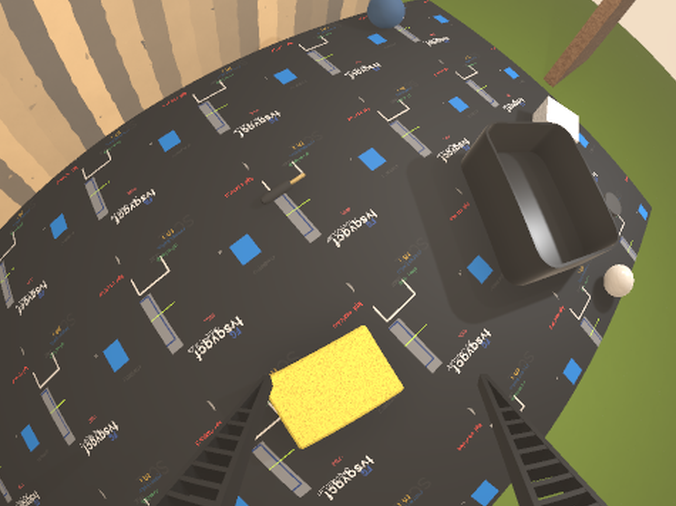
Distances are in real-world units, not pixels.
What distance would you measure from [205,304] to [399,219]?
195 millimetres

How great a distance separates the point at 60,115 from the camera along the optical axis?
341mm

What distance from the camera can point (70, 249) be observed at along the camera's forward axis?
27.2cm

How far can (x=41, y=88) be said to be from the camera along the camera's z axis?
0.286 meters

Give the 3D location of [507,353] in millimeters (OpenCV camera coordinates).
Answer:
(159, 99, 282)

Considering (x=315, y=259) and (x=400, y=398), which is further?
(x=315, y=259)

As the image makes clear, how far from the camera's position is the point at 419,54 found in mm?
411

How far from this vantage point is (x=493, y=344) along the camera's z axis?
0.933ft

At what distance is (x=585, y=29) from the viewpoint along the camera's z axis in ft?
3.441

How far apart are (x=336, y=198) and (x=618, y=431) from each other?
140.8 centimetres

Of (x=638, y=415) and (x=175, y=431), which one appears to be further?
(x=638, y=415)

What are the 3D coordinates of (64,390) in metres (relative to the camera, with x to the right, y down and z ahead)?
(-0.262, 0.131, 0.228)

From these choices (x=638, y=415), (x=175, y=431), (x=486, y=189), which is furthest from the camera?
(x=638, y=415)

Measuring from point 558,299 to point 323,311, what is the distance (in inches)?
9.84

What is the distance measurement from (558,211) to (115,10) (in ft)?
2.029

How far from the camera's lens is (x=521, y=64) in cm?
146.1

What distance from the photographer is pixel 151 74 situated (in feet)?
1.357
